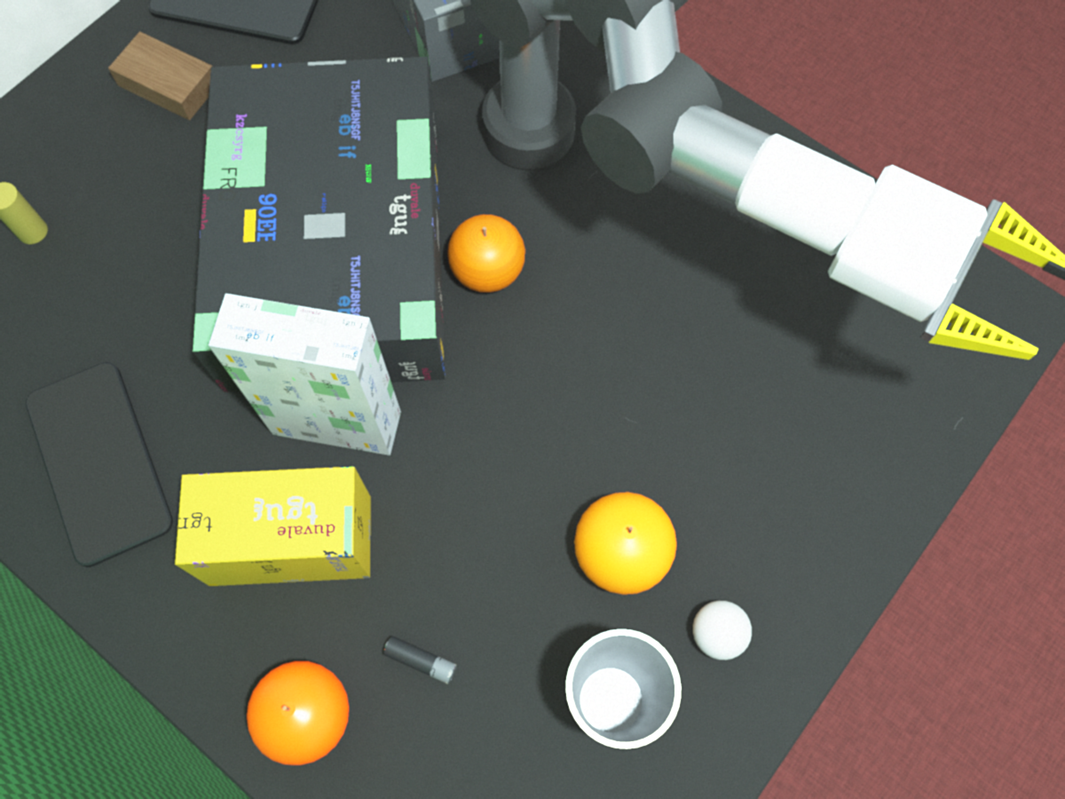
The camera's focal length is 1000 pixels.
**Question:** how far away is the cup near 623,689 from the camera in this shot
**Answer:** roughly 27in

**Question:** depth check: the block near 162,75 beyond the ball near 721,630?
**Answer:** yes

**Question:** Check if the cylinder near 20,216 is closer to camera than the point at 202,484.
**Answer:** no

**Question:** Which is closer to where the photo was taken from, the point at 209,23 or the point at 890,774?
**Answer:** the point at 209,23

**Question:** which one closer to camera, the point at 600,193 or the point at 233,372?
**Answer:** the point at 233,372

